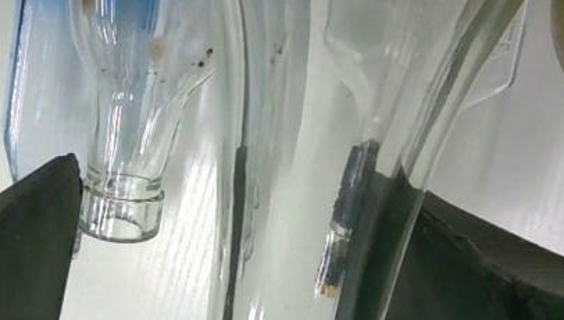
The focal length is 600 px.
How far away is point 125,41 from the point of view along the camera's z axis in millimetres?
190

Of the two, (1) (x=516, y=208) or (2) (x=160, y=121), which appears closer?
(2) (x=160, y=121)

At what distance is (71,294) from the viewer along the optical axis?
386 millimetres

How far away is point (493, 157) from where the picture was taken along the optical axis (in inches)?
12.02

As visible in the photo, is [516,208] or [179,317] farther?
[179,317]

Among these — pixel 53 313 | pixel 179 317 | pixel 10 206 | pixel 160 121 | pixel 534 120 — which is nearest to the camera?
pixel 10 206

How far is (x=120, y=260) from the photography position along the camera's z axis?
37.2 centimetres

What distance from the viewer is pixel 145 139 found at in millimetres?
201

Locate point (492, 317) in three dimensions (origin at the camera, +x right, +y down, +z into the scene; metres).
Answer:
(0.026, 0.019, 0.079)

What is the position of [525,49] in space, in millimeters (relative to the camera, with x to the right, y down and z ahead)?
(115, -53, 293)

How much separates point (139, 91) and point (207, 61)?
0.97 inches

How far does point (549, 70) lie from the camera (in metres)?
0.29

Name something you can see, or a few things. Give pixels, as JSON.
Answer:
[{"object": "clear wine bottle", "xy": [303, 251]}]

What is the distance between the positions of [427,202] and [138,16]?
118 millimetres

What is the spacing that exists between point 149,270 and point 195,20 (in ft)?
0.70

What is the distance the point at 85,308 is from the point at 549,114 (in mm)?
291

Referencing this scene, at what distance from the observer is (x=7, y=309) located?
0.322ft

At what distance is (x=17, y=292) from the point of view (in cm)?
10.3
